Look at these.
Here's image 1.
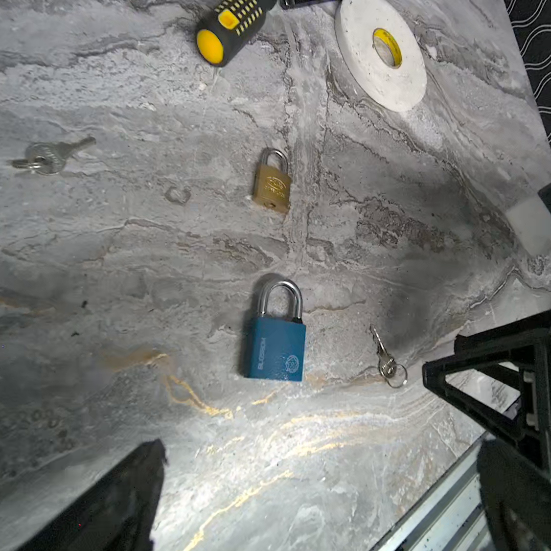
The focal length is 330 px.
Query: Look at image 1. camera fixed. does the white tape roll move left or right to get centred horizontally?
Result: left
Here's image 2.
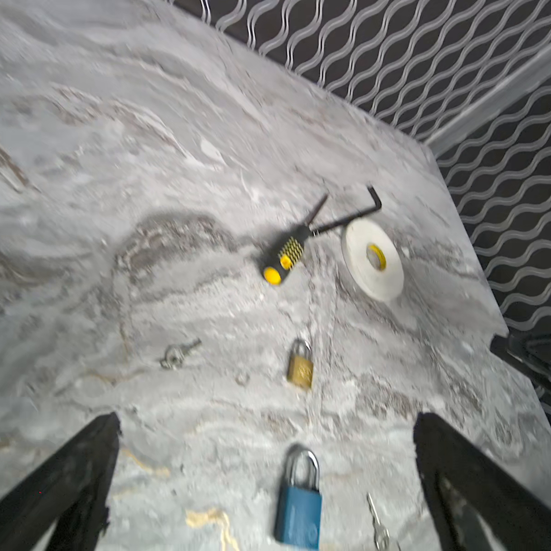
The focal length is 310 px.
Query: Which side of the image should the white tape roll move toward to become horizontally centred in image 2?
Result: left
